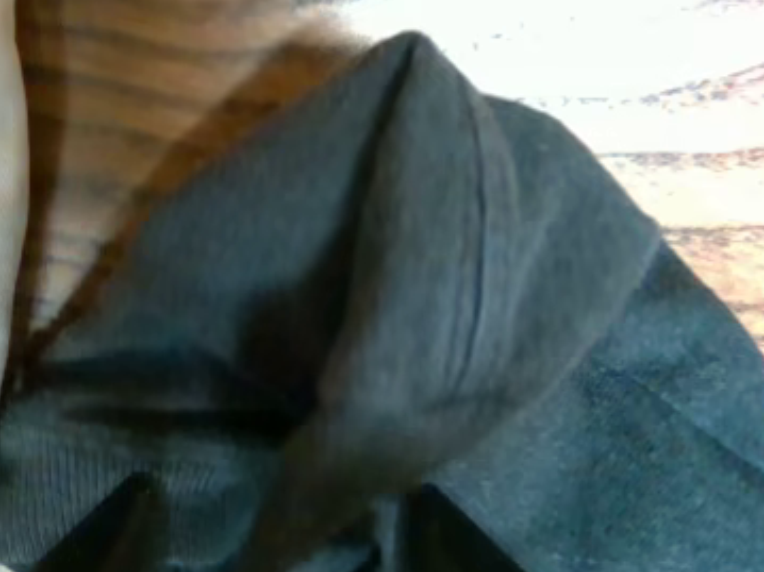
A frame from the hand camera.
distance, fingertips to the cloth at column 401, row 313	3.4 centimetres
